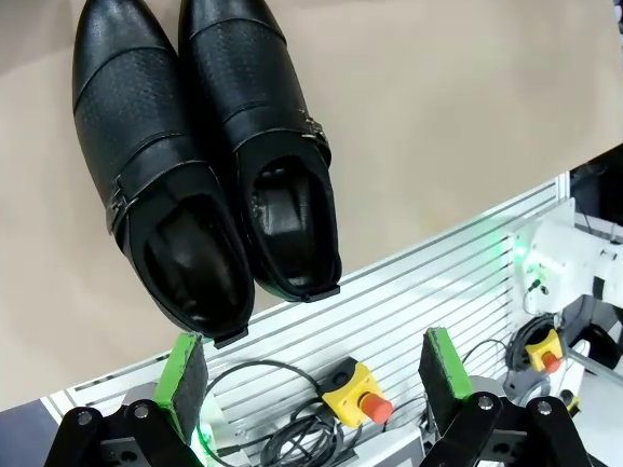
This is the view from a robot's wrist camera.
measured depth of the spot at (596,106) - 52.2 centimetres
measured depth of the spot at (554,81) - 45.9 centimetres
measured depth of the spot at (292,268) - 29.2 centimetres
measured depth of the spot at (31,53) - 22.5 centimetres
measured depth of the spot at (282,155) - 23.1 centimetres
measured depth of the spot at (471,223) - 63.5 centimetres
